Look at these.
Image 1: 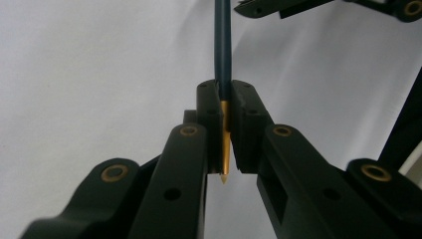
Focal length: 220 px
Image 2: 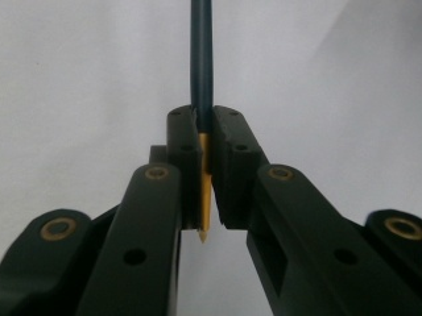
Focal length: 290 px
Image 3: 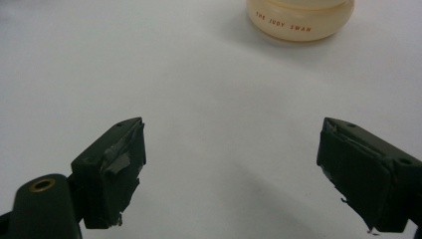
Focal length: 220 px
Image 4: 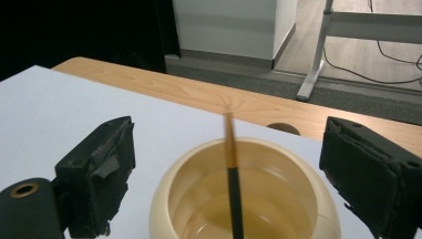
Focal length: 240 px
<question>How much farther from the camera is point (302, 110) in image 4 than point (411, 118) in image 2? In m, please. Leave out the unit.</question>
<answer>0.198</answer>
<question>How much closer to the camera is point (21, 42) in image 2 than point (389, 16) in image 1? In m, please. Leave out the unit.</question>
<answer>0.040</answer>
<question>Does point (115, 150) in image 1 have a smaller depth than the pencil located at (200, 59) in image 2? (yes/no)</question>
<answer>No</answer>
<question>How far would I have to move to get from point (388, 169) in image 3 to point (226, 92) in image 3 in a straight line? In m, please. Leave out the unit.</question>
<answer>0.128</answer>
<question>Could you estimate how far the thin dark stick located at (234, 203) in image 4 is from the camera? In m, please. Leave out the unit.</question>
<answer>0.151</answer>
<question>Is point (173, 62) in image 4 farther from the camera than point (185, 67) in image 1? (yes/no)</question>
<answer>Yes</answer>
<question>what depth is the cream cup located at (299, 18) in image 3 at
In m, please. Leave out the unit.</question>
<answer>0.182</answer>
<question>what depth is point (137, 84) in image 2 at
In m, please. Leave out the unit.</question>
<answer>0.140</answer>
